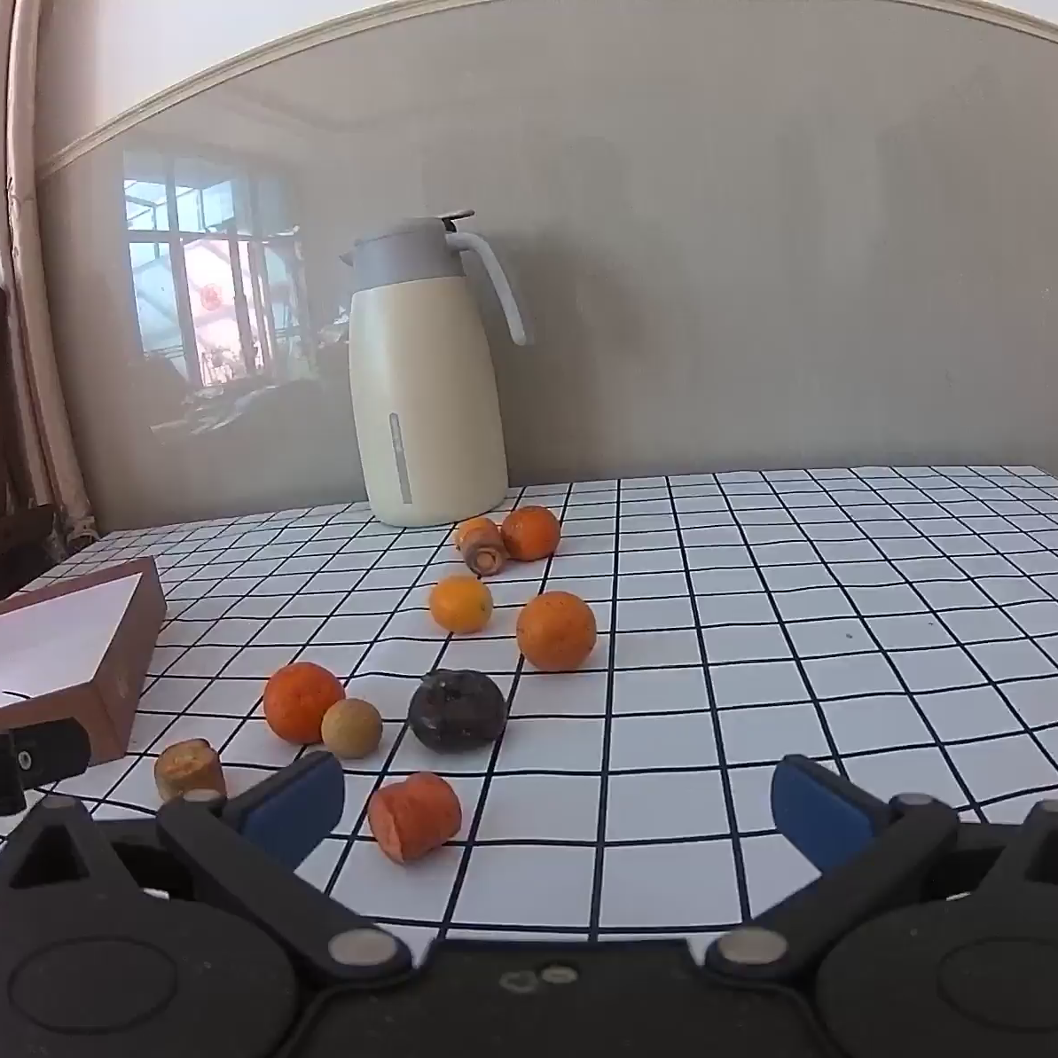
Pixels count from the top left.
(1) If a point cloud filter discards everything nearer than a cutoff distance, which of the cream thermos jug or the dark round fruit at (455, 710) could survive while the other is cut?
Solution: The cream thermos jug
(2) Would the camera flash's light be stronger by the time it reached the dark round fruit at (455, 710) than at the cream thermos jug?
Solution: Yes
